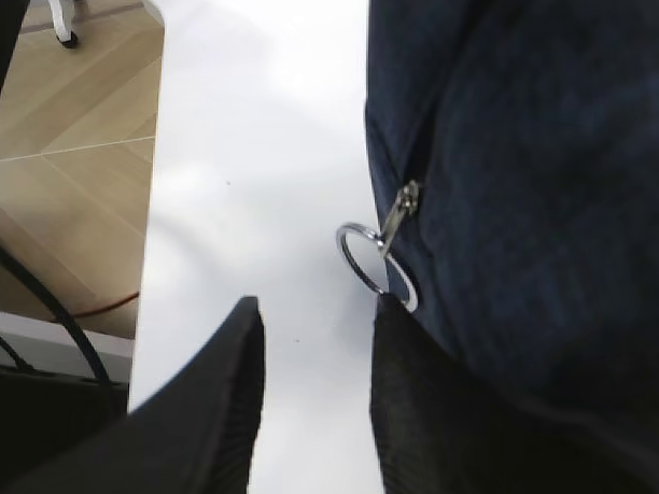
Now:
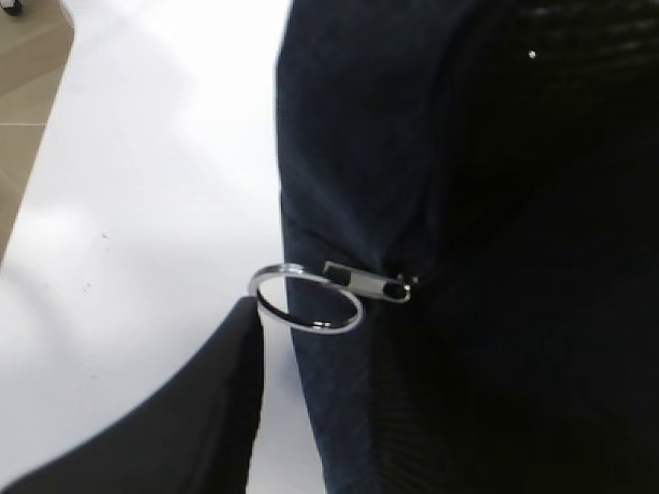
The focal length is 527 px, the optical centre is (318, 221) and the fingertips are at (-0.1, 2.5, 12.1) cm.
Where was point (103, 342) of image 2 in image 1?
[246, 266]
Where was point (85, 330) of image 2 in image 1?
[229, 259]
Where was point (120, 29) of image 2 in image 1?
[200, 13]
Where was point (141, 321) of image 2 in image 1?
[273, 245]
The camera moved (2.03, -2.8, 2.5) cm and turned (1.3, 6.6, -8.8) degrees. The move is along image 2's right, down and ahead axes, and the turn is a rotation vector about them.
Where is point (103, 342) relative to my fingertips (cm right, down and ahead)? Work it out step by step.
In image 1: (246, 266)
Lens distortion: small
With the camera's turn undone = (246, 266) rotated by (-1.3, -6.6, 8.8) degrees = (176, 263)
Parallax in y = 263 - 342 = -79 px
Pixels from centre = 263 - 221 = 42 px
Depth = (focal length * move down - pixels from centre * move ahead) / parallax = (527 * (-2.8) - 42 * 2.5) / (-79) = (-1475.6 - 105) / (-79) = -1580.6 / (-79) = 20.0 cm
Right of the camera = (x - centre x) * depth / focal length = (103 - 318) * 20.0 / 527 = -8.2 cm
Down from the camera = (y - centre y) * depth / focal length = (342 - 221) * 20.0 / 527 = 4.6 cm
From the fingertips = (right, down, depth) - fingertips = (-8.2, 4.6, 20.0) - (-0.1, 2.5, 12.1) = (-8.1, 2.1, 7.9) cm
Between the fingers? no
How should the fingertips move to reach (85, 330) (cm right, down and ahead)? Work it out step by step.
In image 1: (229, 259)
Lens distortion: small
With the camera's turn undone = (229, 259) rotated by (-1.3, -6.6, 8.8) degrees = (159, 253)
Parallax in y = 253 - 330 = -77 px
Pixels from centre = 253 - 221 = 32 px
Depth = (focal length * move down - pixels from centre * move ahead) / parallax = (527 * (-2.8) - 32 * 2.5) / (-77) = (-1475.6 - 80) / (-77) = -1555.6 / (-77) = 20.2 cm
Right of the camera = (x - centre x) * depth / focal length = (85 - 318) * 20.2 / 527 = -8.9 cm
Down from the camera = (y - centre y) * depth / focal length = (330 - 221) * 20.2 / 527 = 4.2 cm
From the fingertips = (right, down, depth) - fingertips = (-8.9, 4.2, 20.2) - (-0.1, 2.5, 12.1) = (-8.8, 1.7, 8.1) cm
Between the fingers? no
